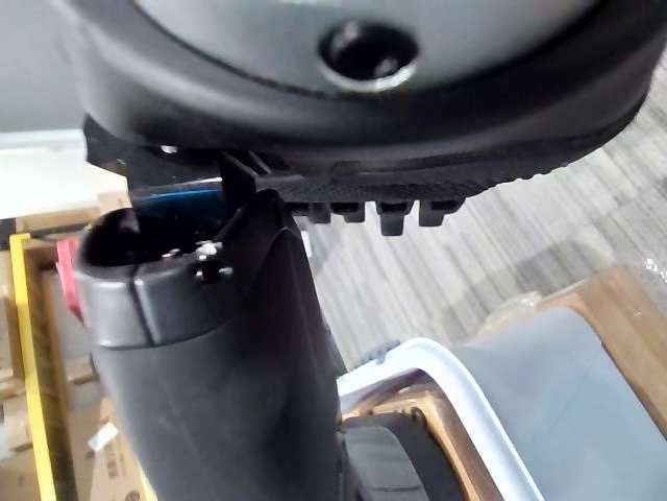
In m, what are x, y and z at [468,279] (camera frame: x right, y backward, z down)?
(0.384, -0.937, 0.067)

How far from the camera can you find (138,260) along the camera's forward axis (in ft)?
0.202

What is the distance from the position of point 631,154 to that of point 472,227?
0.361 m

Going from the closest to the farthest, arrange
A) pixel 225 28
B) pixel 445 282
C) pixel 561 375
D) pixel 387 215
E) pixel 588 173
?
pixel 225 28 → pixel 387 215 → pixel 561 375 → pixel 588 173 → pixel 445 282

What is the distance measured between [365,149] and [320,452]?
0.070 meters

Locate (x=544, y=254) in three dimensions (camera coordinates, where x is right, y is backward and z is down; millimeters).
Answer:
(479, -736, -6)

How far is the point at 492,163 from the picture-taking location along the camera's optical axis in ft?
0.200

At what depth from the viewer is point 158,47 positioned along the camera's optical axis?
0.043 meters

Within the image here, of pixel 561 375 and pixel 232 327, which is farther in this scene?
pixel 561 375

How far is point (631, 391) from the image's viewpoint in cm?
49.6

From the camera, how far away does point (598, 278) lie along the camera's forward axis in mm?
566

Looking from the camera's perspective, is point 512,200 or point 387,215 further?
point 512,200

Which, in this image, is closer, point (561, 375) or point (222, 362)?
point (222, 362)

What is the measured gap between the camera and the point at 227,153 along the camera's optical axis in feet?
0.197

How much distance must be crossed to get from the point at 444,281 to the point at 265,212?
1026 mm

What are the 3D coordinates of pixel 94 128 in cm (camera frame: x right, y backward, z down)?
(-4.8, -6.2, -2.5)

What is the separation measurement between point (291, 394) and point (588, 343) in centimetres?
58.6

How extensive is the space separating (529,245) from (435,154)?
82.9 cm

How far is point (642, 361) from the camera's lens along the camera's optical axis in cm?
53.0

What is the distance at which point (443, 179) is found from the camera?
70 mm

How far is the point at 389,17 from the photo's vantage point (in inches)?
1.59

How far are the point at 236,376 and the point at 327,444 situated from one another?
0.038m

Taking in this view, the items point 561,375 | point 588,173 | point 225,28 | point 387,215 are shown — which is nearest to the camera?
point 225,28
